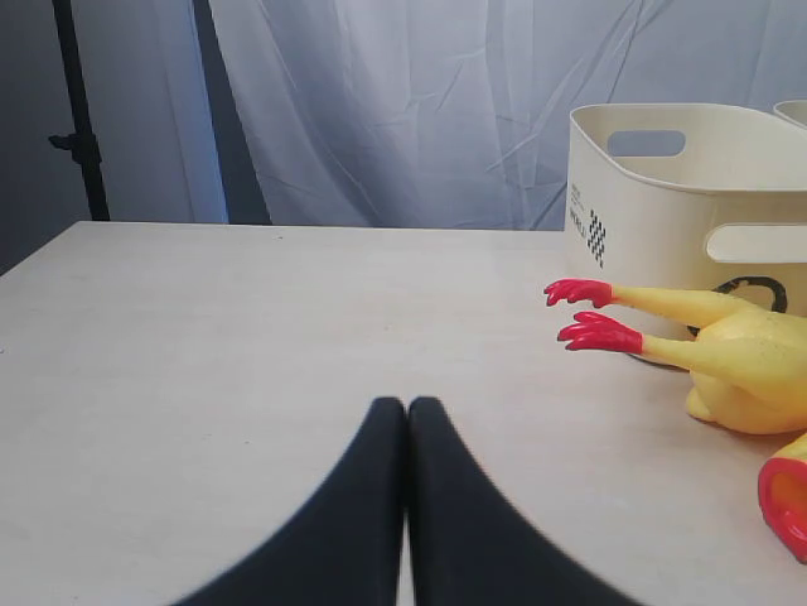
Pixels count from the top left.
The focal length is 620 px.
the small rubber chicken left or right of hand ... right
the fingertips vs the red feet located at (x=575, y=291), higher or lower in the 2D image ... lower
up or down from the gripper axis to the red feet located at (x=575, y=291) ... down
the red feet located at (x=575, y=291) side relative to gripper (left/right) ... right
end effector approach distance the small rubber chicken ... 21.3 centimeters
